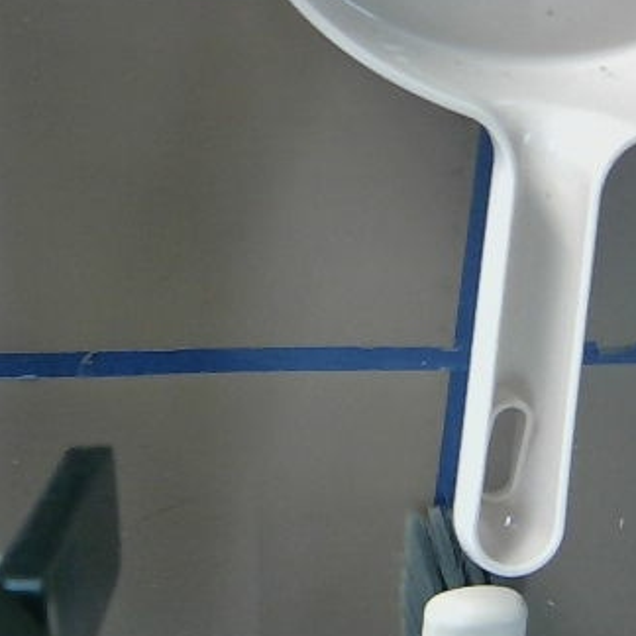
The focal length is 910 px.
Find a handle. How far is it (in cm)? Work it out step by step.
Position in the image: (552, 159)
Edge pixels: (483, 565), (563, 111)
Size in the image = √((563 − 483)² + (565 − 111)²) = 461 px
Physical size ≈ 13.6 cm
Depth = focal length × physical size ÷ size in the image = 910 × 13.6 ÷ 461 = 26.8 cm
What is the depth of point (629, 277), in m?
0.336
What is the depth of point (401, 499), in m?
0.344
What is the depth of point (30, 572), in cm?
10.2
